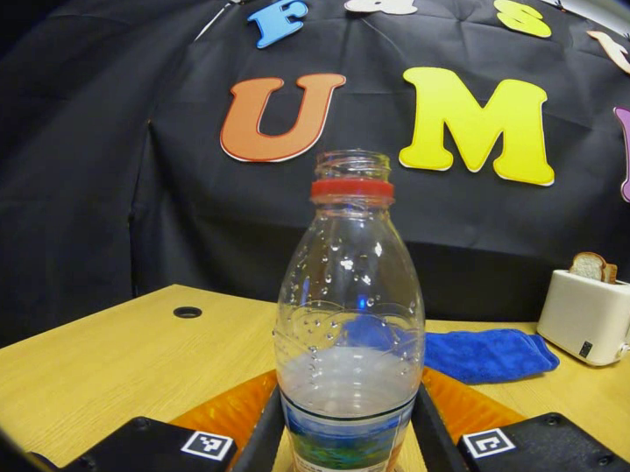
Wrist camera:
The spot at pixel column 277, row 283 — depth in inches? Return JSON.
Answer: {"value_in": 22.1}
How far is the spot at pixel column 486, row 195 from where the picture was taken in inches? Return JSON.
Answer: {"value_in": 17.7}
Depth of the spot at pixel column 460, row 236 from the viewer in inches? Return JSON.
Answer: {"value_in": 18.0}
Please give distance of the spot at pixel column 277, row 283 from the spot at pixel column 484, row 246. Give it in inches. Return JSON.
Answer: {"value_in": 16.5}
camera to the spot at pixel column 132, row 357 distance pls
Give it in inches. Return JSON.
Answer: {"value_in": 10.3}
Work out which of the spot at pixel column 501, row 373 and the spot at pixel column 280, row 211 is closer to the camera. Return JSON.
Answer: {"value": "spot at pixel column 501, row 373"}
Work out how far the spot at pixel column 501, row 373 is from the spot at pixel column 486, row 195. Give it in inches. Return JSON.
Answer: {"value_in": 14.3}
